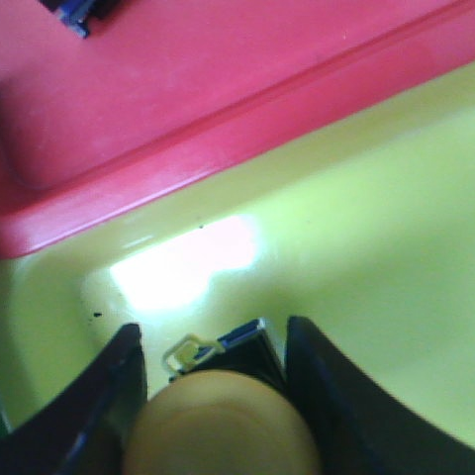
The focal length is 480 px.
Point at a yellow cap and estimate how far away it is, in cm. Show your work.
Location: (216, 423)
Edge pixels: (136, 422), (304, 422)
Size in pixels = 304 − 136 = 168 px
Actual size ≈ 3.1 cm
Distance from the camera = focal length × actual size / size in pixels = 480 × 3.1 / 168 = 8.9 cm
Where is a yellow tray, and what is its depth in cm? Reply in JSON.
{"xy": [383, 227], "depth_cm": 16.2}
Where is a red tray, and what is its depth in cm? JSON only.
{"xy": [40, 131], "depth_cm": 17.8}
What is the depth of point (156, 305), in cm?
17.3
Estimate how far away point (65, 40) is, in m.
0.176
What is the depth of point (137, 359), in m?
0.098
